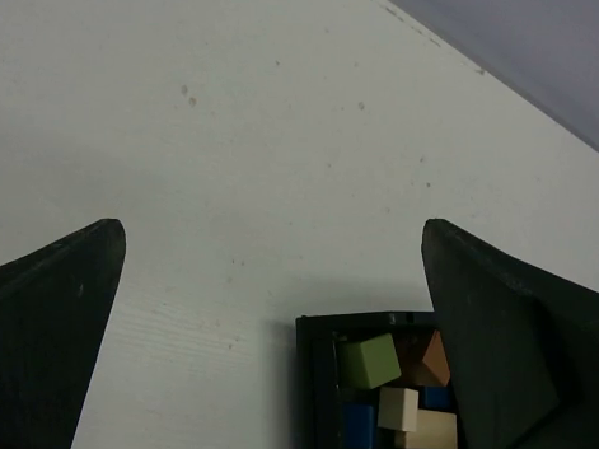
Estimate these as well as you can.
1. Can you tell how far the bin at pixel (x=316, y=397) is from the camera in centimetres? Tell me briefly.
The depth is 33.0cm.
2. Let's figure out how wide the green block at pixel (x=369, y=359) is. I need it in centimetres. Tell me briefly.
roughly 4.0cm
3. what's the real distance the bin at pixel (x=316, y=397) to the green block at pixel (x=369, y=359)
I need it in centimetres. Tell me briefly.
Roughly 4.4cm.
